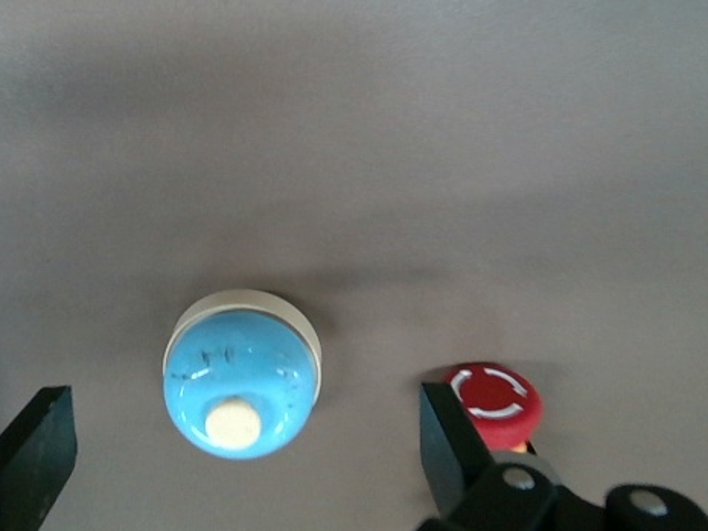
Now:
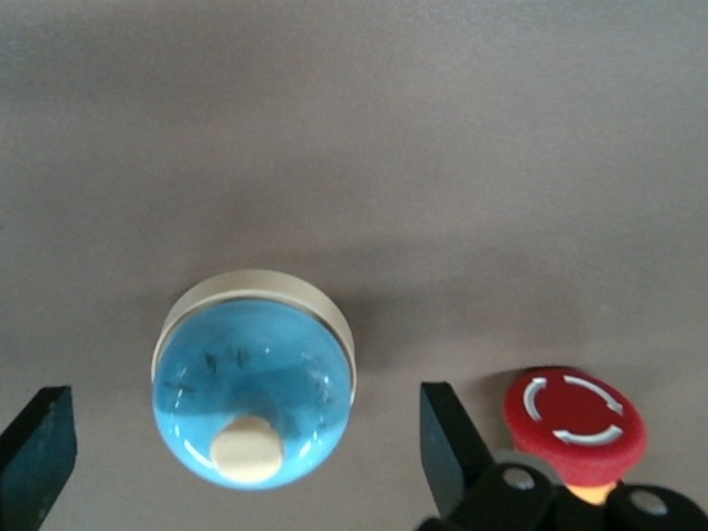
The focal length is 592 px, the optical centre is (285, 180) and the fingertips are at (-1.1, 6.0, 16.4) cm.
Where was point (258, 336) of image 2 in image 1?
[242, 339]
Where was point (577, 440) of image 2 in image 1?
[488, 415]
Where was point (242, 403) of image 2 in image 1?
[230, 390]
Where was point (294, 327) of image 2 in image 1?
[269, 331]
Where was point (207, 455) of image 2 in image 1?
[203, 431]
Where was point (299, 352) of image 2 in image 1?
[272, 350]
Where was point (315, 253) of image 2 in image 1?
[293, 269]
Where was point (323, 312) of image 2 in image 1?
[294, 320]
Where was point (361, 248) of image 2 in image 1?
[329, 266]
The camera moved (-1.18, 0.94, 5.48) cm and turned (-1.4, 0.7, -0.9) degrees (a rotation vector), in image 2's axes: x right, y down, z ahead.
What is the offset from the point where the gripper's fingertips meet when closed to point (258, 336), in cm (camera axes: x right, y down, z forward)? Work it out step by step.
In image 1: (242, 339)
Lens distortion: small
Corrected for the turn = (242, 339) rotated by (1.4, -0.7, 0.9) degrees = (233, 323)
Disparity in x = 233 - 258 = -25 px
Pixels from centre = 233 - 285 = -52 px
Depth = (focal length * move right - pixels from centre * move ahead) / disparity = (592 * (-1.18) - (-52) * 5.48) / (-25) = (-698.56 - (-284.96)) / (-25) = -413.6 / (-25) = 16.5 cm
Right of the camera = (x - centre x) * depth / focal length = (258 - 285) * 16.5 / 592 = -0.8 cm
Down from the camera = (y - centre y) * depth / focal length = (336 - 180) * 16.5 / 592 = 4.3 cm
From the fingertips = (right, down, depth) - fingertips = (-0.8, 4.3, 16.5) - (-1.1, 6.0, 16.4) = (0.3, -1.7, 0.1) cm
Between the fingers? maybe
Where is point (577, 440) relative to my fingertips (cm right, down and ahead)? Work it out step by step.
In image 1: (488, 415)
Lens distortion: small
Corrected for the turn = (488, 415) rotated by (1.4, -0.7, 0.9) degrees = (475, 401)
Disparity in x = 475 - 577 = -102 px
Pixels from centre = 475 - 285 = 190 px
Depth = (focal length * move right - pixels from centre * move ahead) / disparity = (592 * (-1.18) - 190 * 5.48) / (-102) = (-698.56 - 1041.2) / (-102) = -1739.76 / (-102) = 17.1 cm
Right of the camera: about 8.6 cm
Down from the camera: about 7.6 cm
From the fingertips = (right, down, depth) - fingertips = (8.6, 7.6, 17.1) - (-1.1, 6.0, 16.4) = (9.7, 1.6, 0.7) cm
Between the fingers? no
